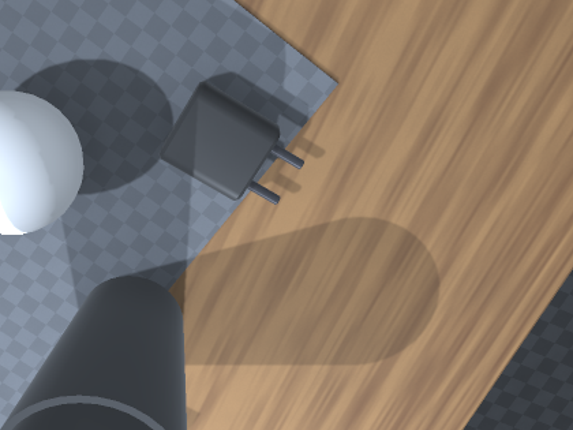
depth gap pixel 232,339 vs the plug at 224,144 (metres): 0.06
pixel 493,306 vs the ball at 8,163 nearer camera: ball at 8,163
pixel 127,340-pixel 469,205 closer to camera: pixel 127,340
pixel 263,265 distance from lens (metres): 0.36
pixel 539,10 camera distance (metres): 0.33
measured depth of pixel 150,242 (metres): 0.36
